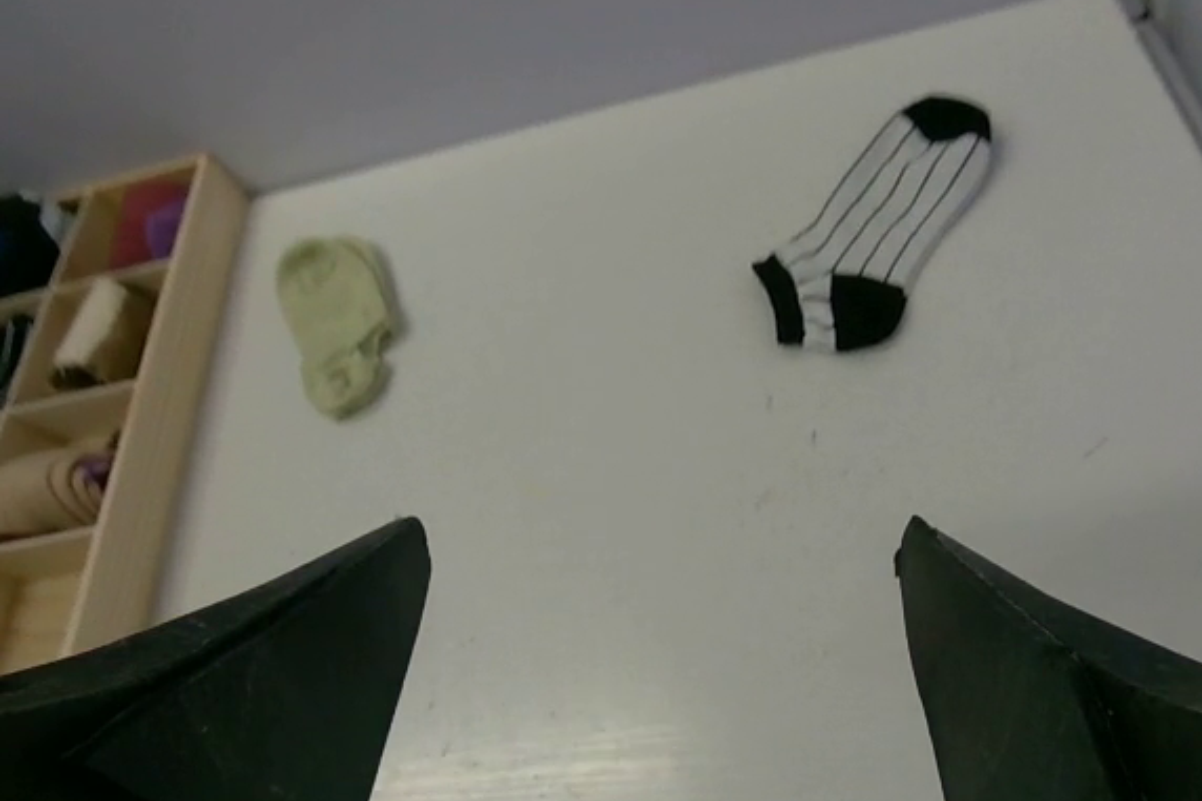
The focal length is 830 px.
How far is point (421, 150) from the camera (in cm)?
67.6
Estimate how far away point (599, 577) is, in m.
0.468
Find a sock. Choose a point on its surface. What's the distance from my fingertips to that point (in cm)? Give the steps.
Where the fingertips would meet: pixel (659, 544), depth ≈ 14.9 cm
Sock: pixel (837, 282), depth ≈ 51.4 cm
Ahead = object depth − fingertip depth = 51.4 − 14.9 = 36.5 cm
Right of the fingertips ≈ 9.7 cm
Down from the fingertips ≈ -11.7 cm
Distance = √(ahead² + right² + down²) = √(36.5² + 9.7² + (-11.7)²) = 39.5 cm
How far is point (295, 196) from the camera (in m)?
0.688
